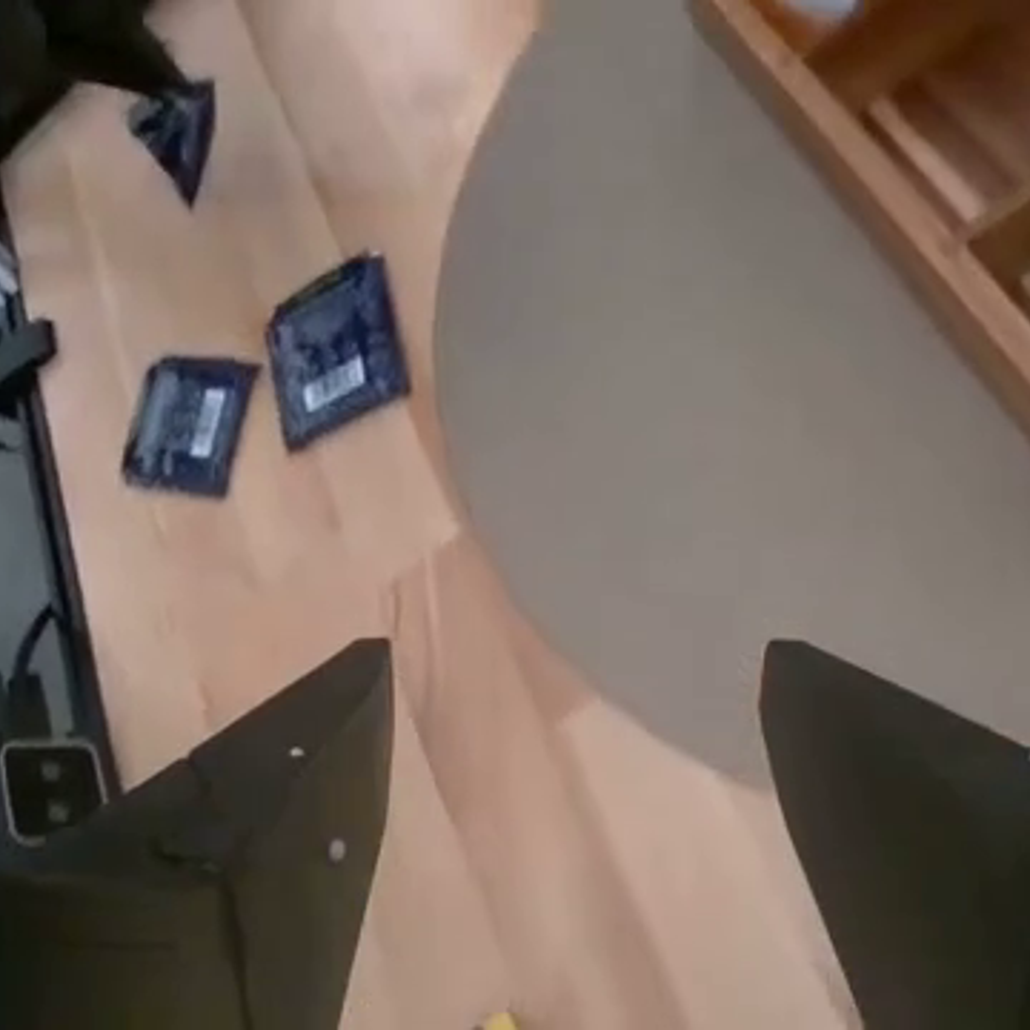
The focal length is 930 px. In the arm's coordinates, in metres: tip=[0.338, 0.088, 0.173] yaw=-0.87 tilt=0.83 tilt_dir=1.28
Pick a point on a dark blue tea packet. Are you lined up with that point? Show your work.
Dark blue tea packet: pixel (333, 339)
Spot straight below the gripper: (873, 759)
Error right in the image ≈ -0.196 m
Error up in the image ≈ 0.179 m
Image right, in the arm's axes = (cos(yaw), sin(yaw)) = (cos(-0.87), sin(-0.87)) = (0.645, -0.764)
Image up, in the arm's axes = (-sin(yaw), cos(yaw)) = (0.764, 0.645)
Move = error right · image right + error up · image up = -0.196 · (0.645, -0.764) + 0.179 · (0.764, 0.645) = (0.010, 0.265) m
New position = tip + move = (0.338, 0.088) + (0.010, 0.265) = (0.348, 0.353) m
Length of the move = √(0.010² + 0.265²) = 0.265 m
Lined up (within 0.02 m)? 0.265 ≥ 0.02, so no
